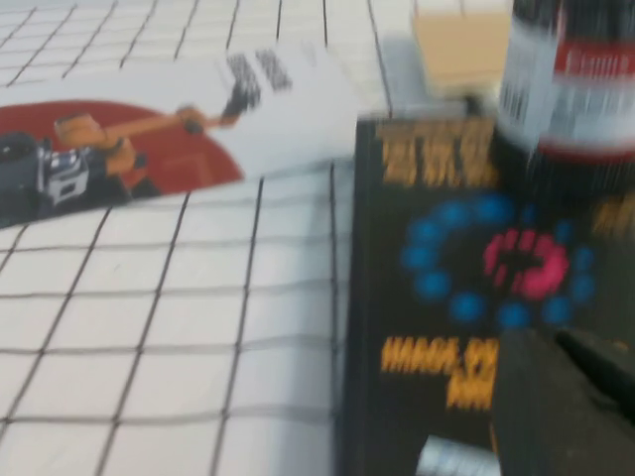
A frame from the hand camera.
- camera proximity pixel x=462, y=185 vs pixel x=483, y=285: pixel x=483, y=285
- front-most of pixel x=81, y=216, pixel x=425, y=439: pixel x=425, y=439
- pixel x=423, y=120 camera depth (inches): 15.6
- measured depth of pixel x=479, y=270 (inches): 11.1
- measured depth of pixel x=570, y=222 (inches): 12.1
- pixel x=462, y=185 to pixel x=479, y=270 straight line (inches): 2.8
